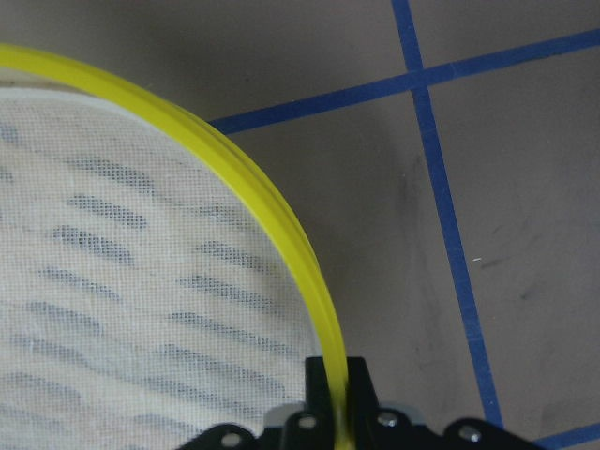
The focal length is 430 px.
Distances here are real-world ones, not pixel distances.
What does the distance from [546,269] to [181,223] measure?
0.218m

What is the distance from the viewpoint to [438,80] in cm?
25.6

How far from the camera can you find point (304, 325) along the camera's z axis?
0.538ft

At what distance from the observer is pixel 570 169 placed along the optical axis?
26.0 centimetres

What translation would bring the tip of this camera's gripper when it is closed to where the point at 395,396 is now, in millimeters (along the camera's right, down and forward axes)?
(43, 45, 102)

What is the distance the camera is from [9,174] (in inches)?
6.28

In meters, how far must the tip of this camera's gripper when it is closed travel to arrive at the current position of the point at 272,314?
0.035

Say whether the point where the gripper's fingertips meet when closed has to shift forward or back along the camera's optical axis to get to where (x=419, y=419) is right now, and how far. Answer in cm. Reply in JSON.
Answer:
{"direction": "back", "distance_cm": 4.5}

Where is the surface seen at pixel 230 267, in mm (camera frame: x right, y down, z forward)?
(-29, 18, 167)

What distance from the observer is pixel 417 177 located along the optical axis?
0.258 m

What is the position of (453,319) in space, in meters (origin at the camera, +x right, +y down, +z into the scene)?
(0.089, 0.059, 0.261)

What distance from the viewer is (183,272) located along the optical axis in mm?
169

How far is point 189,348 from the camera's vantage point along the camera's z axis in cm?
17.3

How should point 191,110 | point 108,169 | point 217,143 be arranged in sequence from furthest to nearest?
point 191,110 → point 108,169 → point 217,143

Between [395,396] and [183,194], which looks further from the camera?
[395,396]

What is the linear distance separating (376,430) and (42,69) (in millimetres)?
131

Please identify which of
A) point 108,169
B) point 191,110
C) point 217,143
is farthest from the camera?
point 191,110

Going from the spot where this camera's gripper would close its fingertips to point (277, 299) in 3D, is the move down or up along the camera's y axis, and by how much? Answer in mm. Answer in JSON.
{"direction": "up", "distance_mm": 30}

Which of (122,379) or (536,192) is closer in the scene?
(122,379)

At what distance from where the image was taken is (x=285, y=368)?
168mm

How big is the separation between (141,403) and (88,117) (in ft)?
0.370

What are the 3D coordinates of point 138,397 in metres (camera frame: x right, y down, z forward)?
(-0.068, 0.071, 0.175)

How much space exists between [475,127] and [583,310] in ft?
0.429

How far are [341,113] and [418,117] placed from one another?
4.6cm

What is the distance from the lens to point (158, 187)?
161 mm

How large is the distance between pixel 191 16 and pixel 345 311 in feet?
0.639

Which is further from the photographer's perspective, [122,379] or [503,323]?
[503,323]
